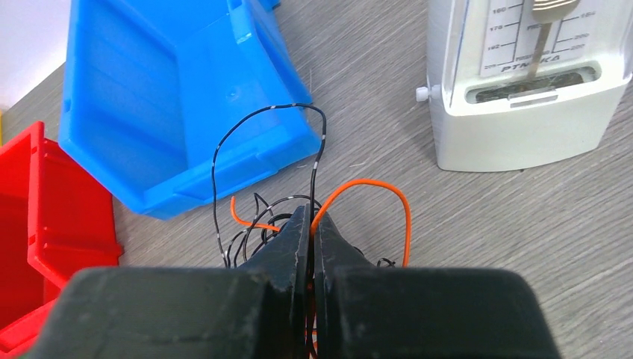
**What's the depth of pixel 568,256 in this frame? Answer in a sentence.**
Pixel 568,256 sits about 7 in away.

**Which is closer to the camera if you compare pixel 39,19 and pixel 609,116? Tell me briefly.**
pixel 609,116

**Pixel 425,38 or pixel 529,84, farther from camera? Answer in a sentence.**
That would be pixel 425,38.

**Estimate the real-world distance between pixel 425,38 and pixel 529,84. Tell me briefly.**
Roughly 5 in in a straight line.

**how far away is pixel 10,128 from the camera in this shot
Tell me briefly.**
Somewhere near 19 in.

